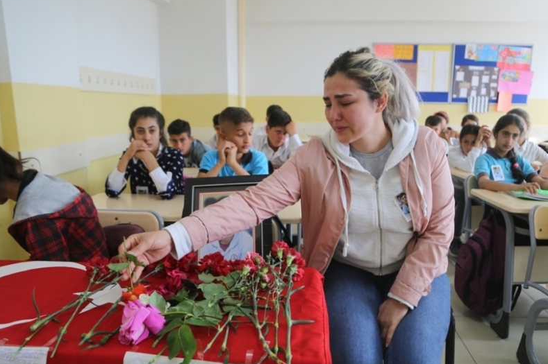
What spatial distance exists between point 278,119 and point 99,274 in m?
2.84

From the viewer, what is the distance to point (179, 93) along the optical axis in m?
4.88

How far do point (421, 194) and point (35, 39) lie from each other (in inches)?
91.1

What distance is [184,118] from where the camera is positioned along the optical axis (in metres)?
4.93

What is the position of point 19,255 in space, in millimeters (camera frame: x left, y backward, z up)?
(1550, -2491, -449)

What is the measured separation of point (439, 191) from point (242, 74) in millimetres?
4664

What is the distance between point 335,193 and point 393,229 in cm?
23

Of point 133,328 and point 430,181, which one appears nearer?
point 133,328

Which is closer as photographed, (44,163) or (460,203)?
(44,163)

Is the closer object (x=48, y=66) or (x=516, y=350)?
(x=516, y=350)

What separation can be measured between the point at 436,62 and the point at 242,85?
2.78 m

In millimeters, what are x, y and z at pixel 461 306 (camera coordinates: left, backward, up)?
(-1187, -2556, -787)

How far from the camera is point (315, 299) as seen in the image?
875mm

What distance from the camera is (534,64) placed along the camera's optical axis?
582 centimetres

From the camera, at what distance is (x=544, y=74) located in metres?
5.86

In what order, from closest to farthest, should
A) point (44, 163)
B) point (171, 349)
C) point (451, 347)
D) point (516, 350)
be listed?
1. point (171, 349)
2. point (451, 347)
3. point (516, 350)
4. point (44, 163)

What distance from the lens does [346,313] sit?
1.22m

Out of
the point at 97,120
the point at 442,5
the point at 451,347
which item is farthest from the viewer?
the point at 442,5

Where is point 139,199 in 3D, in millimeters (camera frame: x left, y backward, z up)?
(838, -2538, -108)

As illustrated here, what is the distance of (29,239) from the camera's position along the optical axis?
4.66ft

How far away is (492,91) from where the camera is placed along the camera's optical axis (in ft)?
19.2

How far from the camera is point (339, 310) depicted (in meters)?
1.23

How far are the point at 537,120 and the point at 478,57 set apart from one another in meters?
1.34
